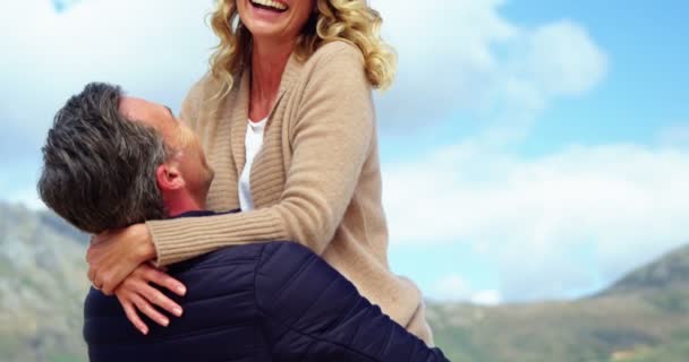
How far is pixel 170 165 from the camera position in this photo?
105 inches

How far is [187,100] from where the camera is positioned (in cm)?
401

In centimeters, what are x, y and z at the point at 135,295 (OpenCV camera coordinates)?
(-53, 29, 271)

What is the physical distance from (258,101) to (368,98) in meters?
0.53

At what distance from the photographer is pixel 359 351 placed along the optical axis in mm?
2602

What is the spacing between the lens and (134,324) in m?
2.72

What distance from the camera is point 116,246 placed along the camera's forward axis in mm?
2705

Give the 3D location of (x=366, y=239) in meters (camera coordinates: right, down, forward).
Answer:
(0.07, 0.19, 3.41)

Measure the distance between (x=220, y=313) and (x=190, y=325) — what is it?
0.10 metres

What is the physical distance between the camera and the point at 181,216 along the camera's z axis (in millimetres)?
2736

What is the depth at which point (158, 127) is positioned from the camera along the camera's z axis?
2.69 meters

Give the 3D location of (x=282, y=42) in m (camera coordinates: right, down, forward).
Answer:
(-0.20, -0.46, 3.55)

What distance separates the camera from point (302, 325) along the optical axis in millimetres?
2547

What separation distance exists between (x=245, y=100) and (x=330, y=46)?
456mm

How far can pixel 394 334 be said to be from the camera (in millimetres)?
2684

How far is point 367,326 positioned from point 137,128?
746 millimetres

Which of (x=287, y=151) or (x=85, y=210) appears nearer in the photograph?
(x=85, y=210)

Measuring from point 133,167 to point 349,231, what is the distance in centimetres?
97

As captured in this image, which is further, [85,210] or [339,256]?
[339,256]

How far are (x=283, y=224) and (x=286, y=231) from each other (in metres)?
0.02
